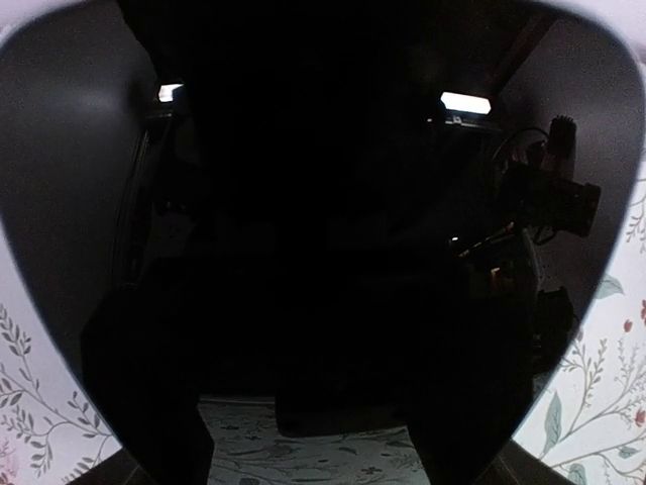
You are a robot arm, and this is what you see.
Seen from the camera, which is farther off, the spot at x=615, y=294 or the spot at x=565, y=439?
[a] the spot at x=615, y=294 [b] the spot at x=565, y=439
[a] the spot at x=615, y=294
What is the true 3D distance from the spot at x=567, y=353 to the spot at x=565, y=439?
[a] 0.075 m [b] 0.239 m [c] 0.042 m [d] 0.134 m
[c] 0.042 m
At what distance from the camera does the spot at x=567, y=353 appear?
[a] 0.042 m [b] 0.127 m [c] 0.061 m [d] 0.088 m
[b] 0.127 m
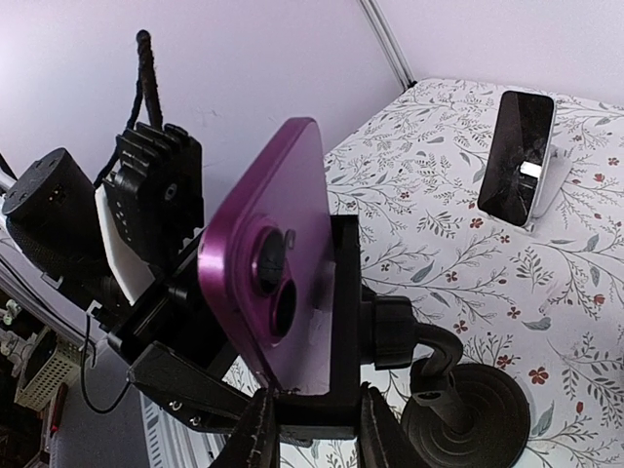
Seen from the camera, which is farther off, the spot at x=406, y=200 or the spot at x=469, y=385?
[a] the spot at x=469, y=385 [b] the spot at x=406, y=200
[b] the spot at x=406, y=200
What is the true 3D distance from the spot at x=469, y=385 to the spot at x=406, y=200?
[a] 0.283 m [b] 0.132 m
[a] 0.283 m
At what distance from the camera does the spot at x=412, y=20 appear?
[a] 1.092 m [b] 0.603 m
[b] 0.603 m
